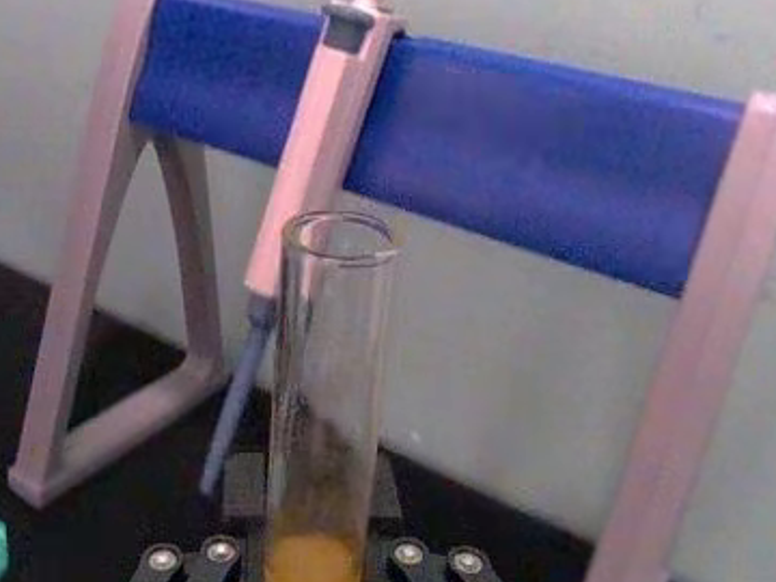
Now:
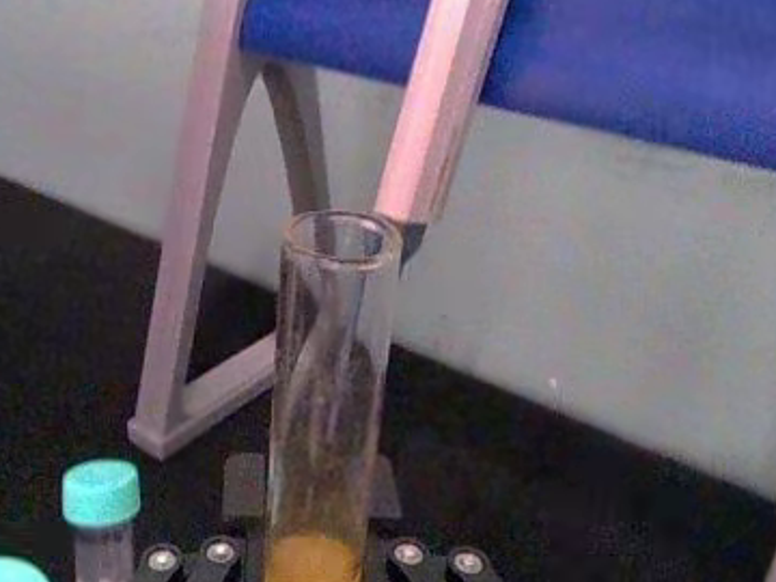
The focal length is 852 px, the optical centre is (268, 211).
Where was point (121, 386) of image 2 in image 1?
[1, 438]
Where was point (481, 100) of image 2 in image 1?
[345, 186]
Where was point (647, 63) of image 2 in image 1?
[483, 166]
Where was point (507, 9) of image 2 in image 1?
[368, 107]
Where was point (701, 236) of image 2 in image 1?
[543, 307]
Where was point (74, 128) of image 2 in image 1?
out of view
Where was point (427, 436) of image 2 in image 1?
hidden
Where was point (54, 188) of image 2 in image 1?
out of view
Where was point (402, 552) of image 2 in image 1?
on the gripper
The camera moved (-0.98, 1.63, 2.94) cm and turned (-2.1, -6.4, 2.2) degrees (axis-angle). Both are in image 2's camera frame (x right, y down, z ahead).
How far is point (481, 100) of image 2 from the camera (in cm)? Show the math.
Match in image 1: (345, 186)
Lens distortion: small
Corrected for the turn = (345, 186) rotated by (2.1, 6.4, -2.2) degrees = (441, 149)
Shift in y = 149 - 100 = 49 px
Pixels from centre = 149 - 211 = -62 px
Depth = (focal length × move down - pixels from centre × move ahead) / shift = (852 × 1.63 - (-62) × 2.94) / 49 = (1388.76 - (-182.28)) / 49 = 1571.04 / 49 = 32.1 cm
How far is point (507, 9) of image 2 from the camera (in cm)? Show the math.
Match in image 1: (368, 107)
Lens distortion: small
Corrected for the turn = (368, 107) rotated by (2.1, 6.4, -2.2) degrees = (462, 67)
Shift in y = 67 - 9 = 58 px
Pixels from centre = 67 - 211 = -144 px
Depth = (focal length × move down - pixels from centre × move ahead) / shift = (852 × 1.63 - (-144) × 2.94) / 58 = (1388.76 - (-423.36)) / 58 = 1812.12 / 58 = 31.2 cm
